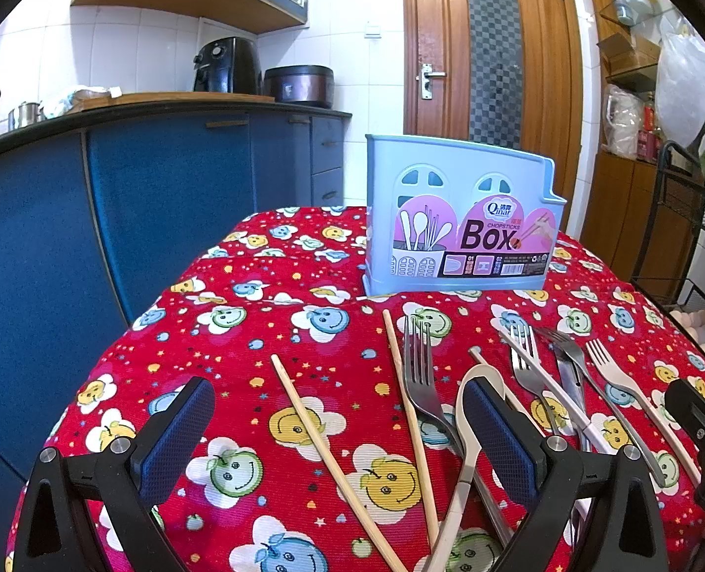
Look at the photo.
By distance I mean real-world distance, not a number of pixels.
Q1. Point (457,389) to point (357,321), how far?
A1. 0.08 m

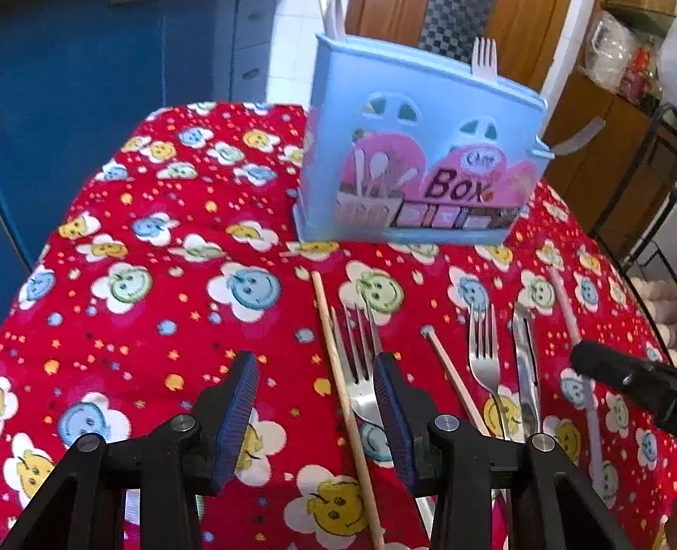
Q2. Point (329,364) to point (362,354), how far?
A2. 0.02 m

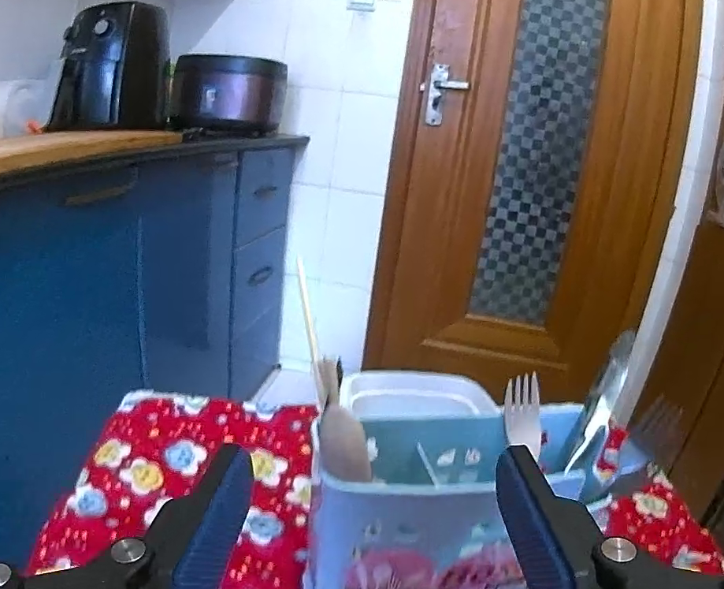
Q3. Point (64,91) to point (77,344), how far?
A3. 0.52 m

